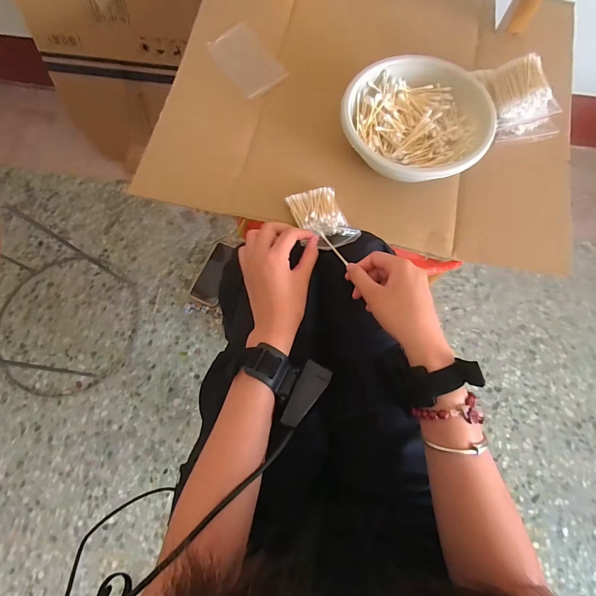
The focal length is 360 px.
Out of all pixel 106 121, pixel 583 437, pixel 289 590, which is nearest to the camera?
pixel 289 590

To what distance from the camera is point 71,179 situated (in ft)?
3.377

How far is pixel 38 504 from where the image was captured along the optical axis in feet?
2.595

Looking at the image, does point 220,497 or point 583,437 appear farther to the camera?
point 583,437

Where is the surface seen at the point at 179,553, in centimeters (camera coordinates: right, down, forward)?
(-9.4, 20.1, 28.3)

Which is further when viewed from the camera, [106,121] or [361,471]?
[106,121]

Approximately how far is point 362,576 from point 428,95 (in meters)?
0.585

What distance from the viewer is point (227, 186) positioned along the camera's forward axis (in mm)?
516

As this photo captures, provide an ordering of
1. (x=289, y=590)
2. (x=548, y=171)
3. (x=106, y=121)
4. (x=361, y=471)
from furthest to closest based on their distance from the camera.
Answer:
(x=106, y=121) > (x=548, y=171) > (x=361, y=471) > (x=289, y=590)

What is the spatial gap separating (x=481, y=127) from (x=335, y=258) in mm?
297

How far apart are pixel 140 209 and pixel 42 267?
297 mm

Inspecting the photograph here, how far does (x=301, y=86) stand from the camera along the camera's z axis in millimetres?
560

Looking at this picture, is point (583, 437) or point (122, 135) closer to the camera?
point (583, 437)

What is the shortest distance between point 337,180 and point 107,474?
803 millimetres

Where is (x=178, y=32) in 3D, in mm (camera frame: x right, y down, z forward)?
(-249, -550, 742)

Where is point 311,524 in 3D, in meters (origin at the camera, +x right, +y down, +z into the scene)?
(0.012, 0.213, 0.338)

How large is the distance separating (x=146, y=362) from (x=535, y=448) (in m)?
0.928

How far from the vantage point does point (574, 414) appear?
0.840 metres

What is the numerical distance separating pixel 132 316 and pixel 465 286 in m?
0.858

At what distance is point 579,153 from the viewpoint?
3.084 ft

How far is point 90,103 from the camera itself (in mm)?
894

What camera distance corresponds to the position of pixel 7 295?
0.930 meters

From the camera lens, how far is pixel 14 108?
3.539 feet
